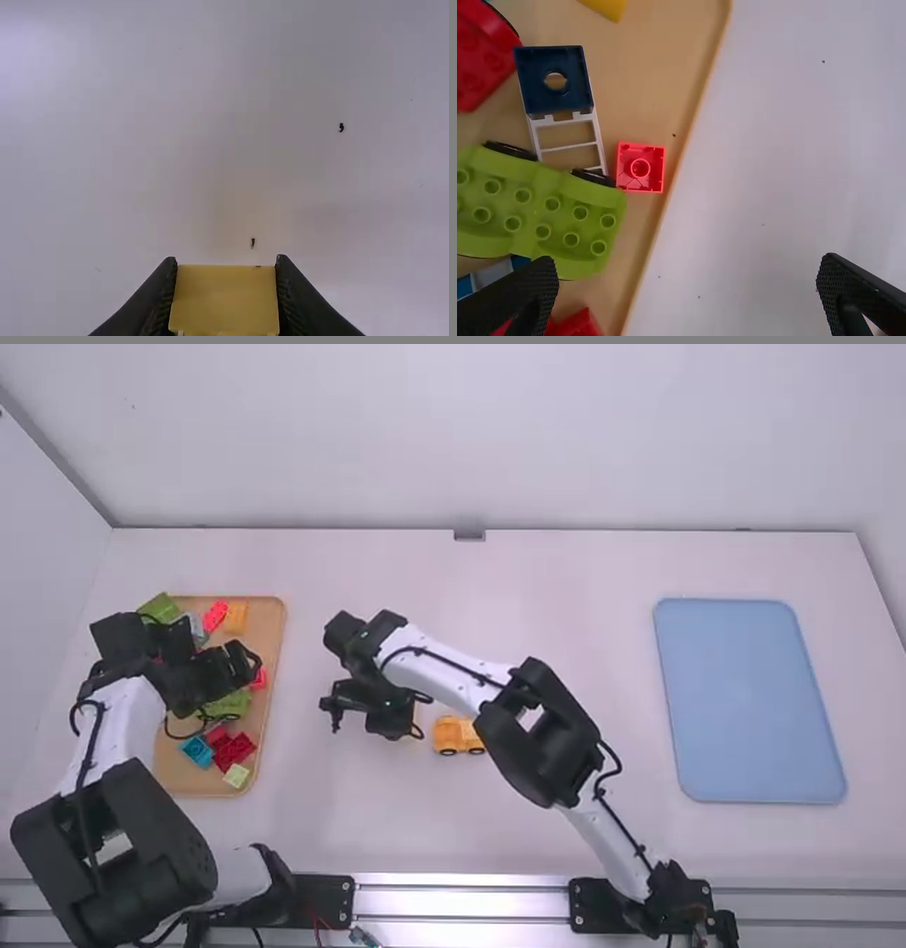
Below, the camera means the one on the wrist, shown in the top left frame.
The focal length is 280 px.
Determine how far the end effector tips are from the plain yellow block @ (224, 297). My estimate: 0.6 inches.
